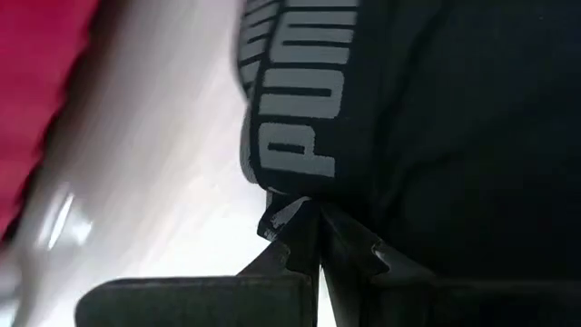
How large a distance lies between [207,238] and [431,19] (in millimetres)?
128

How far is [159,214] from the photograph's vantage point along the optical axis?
150 millimetres

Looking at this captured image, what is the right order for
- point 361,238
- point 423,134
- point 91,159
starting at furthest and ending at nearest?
point 91,159 > point 423,134 > point 361,238

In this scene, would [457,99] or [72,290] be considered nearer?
[457,99]

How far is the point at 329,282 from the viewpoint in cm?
9.2

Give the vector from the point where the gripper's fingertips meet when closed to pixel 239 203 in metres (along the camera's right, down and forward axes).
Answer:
(-0.033, -0.003, 0.017)

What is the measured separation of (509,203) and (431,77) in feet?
0.164

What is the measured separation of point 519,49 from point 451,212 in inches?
2.26

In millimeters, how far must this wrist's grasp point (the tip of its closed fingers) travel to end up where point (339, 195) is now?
12

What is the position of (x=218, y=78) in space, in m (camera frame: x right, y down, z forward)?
(-0.034, -0.040, 0.134)

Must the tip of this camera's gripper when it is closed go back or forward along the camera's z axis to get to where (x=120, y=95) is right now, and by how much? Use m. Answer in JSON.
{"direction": "forward", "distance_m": 0.060}

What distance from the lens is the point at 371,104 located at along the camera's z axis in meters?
0.106

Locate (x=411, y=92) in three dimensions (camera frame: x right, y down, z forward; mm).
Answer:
(44, -28, 109)

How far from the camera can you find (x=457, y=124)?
101 mm

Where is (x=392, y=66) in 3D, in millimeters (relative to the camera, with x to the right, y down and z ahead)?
(37, -37, 110)

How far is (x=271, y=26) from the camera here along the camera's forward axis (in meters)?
0.118

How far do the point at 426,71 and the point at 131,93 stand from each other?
151 millimetres

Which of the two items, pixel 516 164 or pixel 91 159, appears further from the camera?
pixel 91 159

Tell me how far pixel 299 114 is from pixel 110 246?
14.5 cm

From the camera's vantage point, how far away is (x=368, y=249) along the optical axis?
0.227 feet

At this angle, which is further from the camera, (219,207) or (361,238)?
(219,207)

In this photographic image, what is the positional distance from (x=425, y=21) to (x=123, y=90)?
158mm

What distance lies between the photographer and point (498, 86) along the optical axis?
0.097 m

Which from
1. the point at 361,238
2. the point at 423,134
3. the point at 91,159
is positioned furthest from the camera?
the point at 91,159

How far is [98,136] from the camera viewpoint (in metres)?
0.180

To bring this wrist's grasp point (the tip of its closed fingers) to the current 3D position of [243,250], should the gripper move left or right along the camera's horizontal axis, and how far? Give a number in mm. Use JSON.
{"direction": "left", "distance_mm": 31}

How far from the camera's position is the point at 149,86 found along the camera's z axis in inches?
6.14
